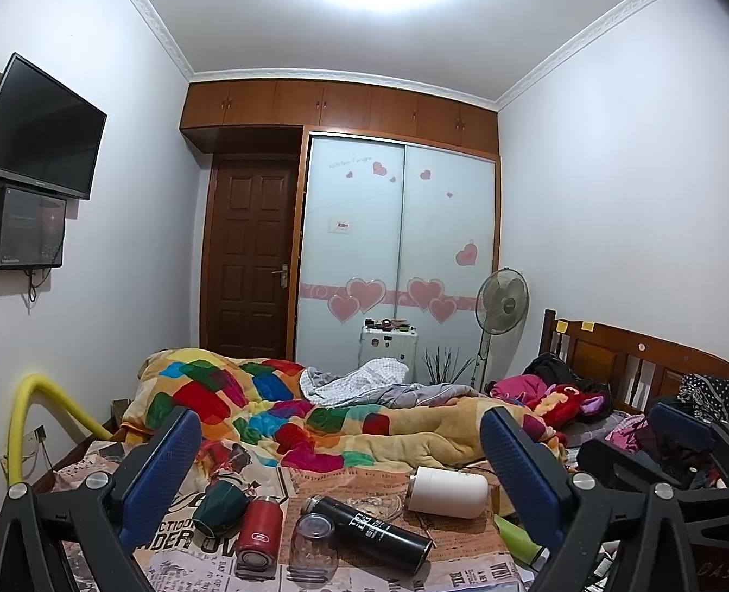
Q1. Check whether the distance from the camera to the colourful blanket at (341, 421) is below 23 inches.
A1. no

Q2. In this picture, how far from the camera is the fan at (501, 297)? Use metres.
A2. Approximately 1.942 metres.

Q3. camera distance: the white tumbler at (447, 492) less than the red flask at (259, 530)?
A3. no

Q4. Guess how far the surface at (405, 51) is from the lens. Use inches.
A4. 70.8 inches from the camera.

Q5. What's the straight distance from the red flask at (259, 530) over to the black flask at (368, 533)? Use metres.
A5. That's roughly 0.153 metres.

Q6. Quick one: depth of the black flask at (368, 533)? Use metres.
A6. About 0.382 metres from the camera.

